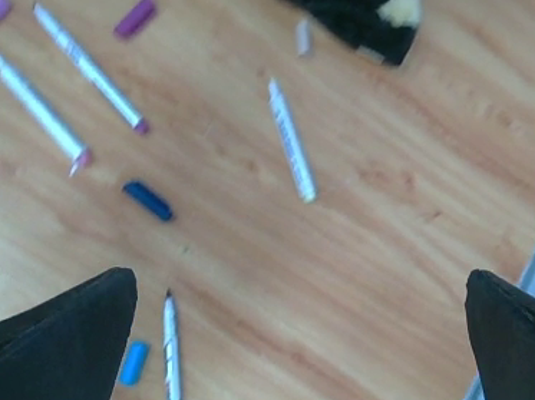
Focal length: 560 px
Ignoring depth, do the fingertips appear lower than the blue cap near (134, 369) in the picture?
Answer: no
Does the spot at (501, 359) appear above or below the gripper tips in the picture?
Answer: below
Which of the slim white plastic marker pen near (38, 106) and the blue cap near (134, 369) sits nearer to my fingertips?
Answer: the blue cap
